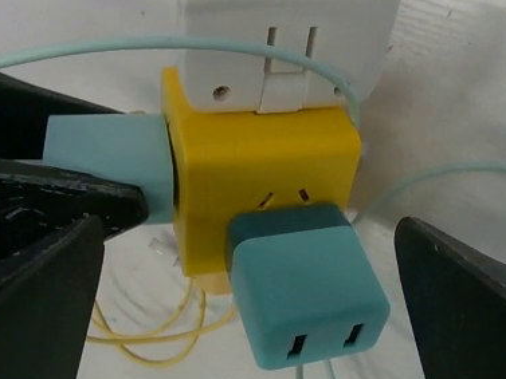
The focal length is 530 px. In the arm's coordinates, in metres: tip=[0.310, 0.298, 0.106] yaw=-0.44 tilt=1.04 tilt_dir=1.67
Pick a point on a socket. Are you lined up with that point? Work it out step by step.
Socket: pixel (263, 165)
Where the gripper would land if lowered straight down: (297, 222)
Error right in the picture ≈ -0.005 m
Error up in the picture ≈ 0.018 m
Picture right, in the arm's axes = (cos(yaw), sin(yaw)) = (cos(-0.44), sin(-0.44)) = (0.905, -0.426)
Picture up, in the arm's axes = (-sin(yaw), cos(yaw)) = (0.426, 0.905)
Move = error right * picture right + error up * picture up = -0.005 * (0.905, -0.426) + 0.018 * (0.426, 0.905) = (0.003, 0.018) m
Target = tip + move = (0.310, 0.298) + (0.003, 0.018) = (0.313, 0.316) m
Length of the move = sqrt(0.003^2 + 0.018^2) = 0.018 m
Lined up (within 0.02 m)? 0.018 < 0.02, so yes
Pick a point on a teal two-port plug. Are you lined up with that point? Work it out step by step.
Teal two-port plug: pixel (308, 287)
Where the gripper would land if lowered straight down: (297, 222)
Error right in the picture ≈ 0.012 m
Error up in the picture ≈ -0.016 m
Picture right, in the arm's axes = (cos(yaw), sin(yaw)) = (cos(-0.44), sin(-0.44)) = (0.905, -0.426)
Picture up, in the arm's axes = (-sin(yaw), cos(yaw)) = (0.426, 0.905)
Move = error right * picture right + error up * picture up = 0.012 * (0.905, -0.426) + (-0.016) * (0.426, 0.905) = (0.004, -0.020) m
Target = tip + move = (0.310, 0.298) + (0.004, -0.020) = (0.314, 0.278) m
Length of the move = sqrt(0.004^2 + (-0.020)^2) = 0.02040 m
Lined up (within 0.02 m)? 0.02040 >= 0.02, so no
